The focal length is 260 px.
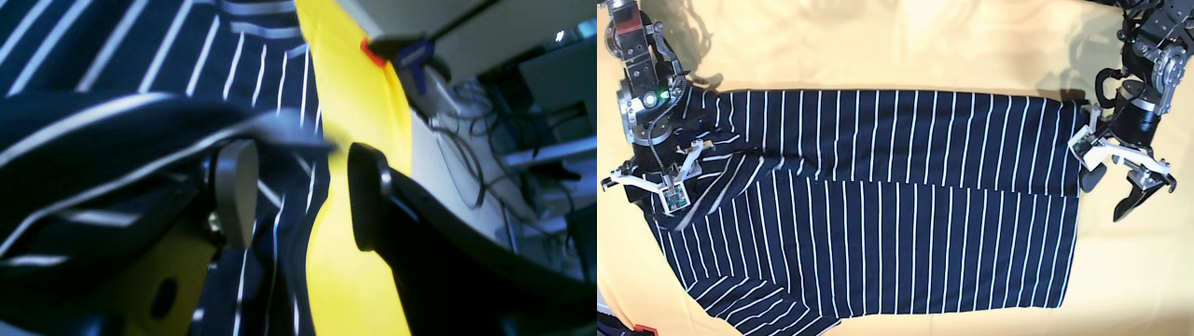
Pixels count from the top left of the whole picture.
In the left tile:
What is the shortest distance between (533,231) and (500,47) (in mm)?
675

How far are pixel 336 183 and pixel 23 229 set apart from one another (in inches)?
9.53

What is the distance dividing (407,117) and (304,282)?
0.357 metres

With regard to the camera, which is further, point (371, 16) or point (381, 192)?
point (371, 16)

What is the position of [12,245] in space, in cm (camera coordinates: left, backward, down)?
(12.5, -10.9, 3.4)

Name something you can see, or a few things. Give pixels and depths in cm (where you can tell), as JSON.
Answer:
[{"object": "shirt", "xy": [93, 140]}, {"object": "clamp", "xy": [406, 56], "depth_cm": 45.4}]

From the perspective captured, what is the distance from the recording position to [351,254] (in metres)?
0.270

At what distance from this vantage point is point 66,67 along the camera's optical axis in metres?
0.153

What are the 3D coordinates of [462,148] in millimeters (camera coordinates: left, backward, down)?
(-412, -642, -48)

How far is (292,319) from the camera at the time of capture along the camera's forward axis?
19.9 centimetres

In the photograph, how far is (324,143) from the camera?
0.291 m

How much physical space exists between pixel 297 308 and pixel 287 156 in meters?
0.131

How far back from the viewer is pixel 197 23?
0.225 meters

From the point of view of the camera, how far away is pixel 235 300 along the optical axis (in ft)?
0.571

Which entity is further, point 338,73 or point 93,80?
point 338,73

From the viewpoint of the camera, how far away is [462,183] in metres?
0.576

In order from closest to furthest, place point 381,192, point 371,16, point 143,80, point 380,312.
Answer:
point 381,192
point 143,80
point 380,312
point 371,16

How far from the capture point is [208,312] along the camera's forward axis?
0.161 metres
